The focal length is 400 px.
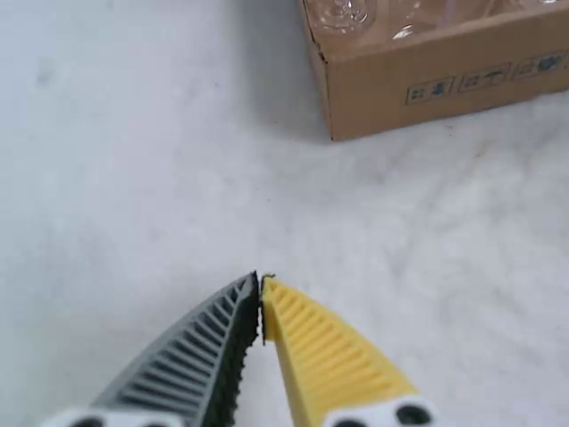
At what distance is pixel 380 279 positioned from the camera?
0.558 feet

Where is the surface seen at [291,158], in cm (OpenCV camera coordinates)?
(0.4, -2.8, 20.2)

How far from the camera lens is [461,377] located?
15.0 cm

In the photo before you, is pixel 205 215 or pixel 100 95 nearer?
pixel 205 215

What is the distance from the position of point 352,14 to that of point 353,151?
0.258ft

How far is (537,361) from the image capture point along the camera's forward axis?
0.488 feet

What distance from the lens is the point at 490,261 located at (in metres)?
0.166

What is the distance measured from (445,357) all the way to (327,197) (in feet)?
0.272

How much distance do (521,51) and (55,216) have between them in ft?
0.736

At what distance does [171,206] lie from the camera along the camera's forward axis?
0.656 feet

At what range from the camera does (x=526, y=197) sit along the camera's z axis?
17.5 cm

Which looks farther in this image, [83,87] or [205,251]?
[83,87]

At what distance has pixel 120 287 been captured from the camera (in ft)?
0.610

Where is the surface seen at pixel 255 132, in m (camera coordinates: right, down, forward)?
(-0.015, -0.042, 0.211)

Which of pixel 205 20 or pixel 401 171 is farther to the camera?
pixel 205 20

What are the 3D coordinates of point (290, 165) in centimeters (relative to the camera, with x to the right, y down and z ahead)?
(0.3, -2.4, 20.0)

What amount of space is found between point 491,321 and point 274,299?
0.093 metres

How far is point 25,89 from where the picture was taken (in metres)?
0.252

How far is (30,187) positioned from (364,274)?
182 mm

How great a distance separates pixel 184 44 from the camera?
248 millimetres

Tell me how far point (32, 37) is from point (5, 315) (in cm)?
19.1
